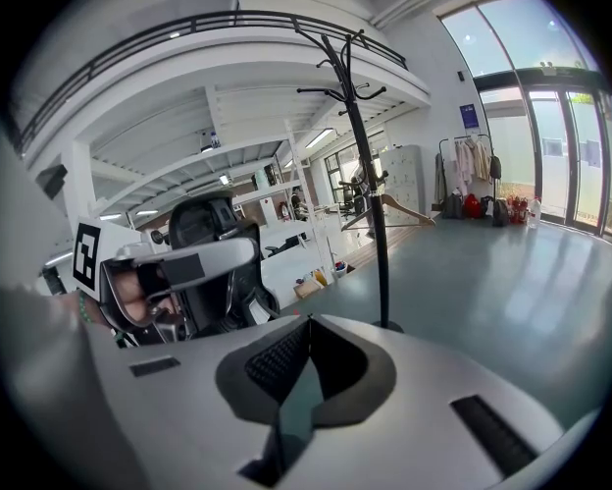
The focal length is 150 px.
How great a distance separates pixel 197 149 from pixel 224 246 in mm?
3614

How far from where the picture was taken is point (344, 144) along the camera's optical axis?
457.0 centimetres

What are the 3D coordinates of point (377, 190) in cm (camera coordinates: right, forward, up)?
(28.9, 54.7, 22.4)

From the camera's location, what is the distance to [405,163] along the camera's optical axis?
2.708 m

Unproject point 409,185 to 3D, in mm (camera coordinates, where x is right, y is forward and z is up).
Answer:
(2363, 2838, 1370)

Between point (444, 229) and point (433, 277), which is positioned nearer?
point (433, 277)

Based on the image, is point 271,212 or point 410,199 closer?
point 410,199

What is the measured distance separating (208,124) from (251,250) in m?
2.984

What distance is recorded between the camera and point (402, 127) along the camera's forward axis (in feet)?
8.430

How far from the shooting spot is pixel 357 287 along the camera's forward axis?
148.8cm

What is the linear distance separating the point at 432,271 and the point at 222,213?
1.870 m

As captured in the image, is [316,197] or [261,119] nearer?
[261,119]

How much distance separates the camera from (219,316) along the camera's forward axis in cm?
15.5

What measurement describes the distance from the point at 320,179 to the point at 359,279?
4869 millimetres

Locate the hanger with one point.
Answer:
(406, 209)

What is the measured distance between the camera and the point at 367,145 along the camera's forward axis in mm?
478

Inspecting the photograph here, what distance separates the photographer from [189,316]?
0.133 metres

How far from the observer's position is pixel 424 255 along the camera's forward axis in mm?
1577
